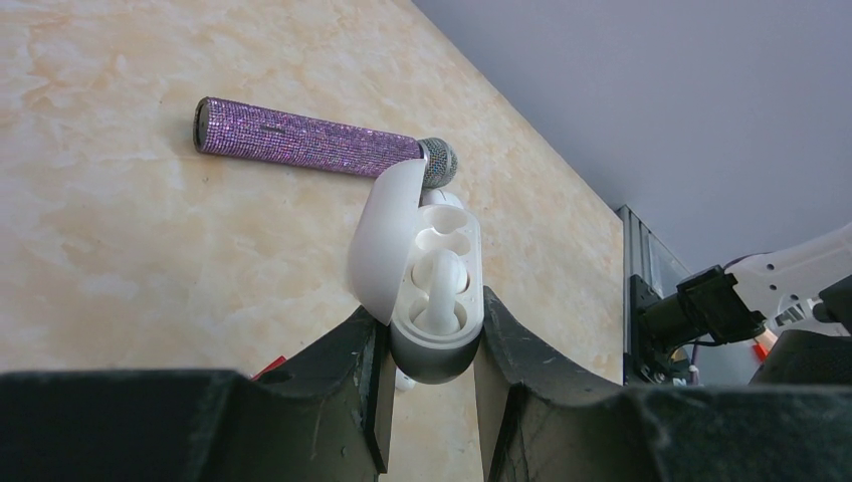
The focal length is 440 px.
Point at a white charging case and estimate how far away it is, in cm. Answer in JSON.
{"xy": [403, 231], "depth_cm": 10.8}
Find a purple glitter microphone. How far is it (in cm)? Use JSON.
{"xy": [243, 131], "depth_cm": 29.9}
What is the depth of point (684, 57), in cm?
68.1
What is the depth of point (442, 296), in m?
0.110
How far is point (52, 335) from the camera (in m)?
0.202
